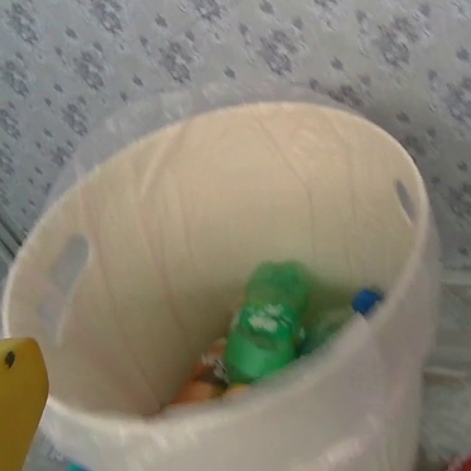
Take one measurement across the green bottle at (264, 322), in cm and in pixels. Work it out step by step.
Physical size ≈ 6.0 cm
Opposite edges: (236, 316), (301, 330)
Size in pixels = √((301 − 236)² + (330 − 316)²) = 66 px
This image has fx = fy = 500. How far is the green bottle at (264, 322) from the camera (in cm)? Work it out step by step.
Depth = focal length × physical size ÷ size in pixels = 500 × 6.0 ÷ 66 = 45.5 cm
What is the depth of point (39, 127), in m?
0.66
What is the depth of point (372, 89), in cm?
49.0
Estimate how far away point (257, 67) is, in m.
0.51
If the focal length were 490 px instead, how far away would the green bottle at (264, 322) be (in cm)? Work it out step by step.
Depth = focal length × physical size ÷ size in pixels = 490 × 6.0 ÷ 66 = 44.5 cm
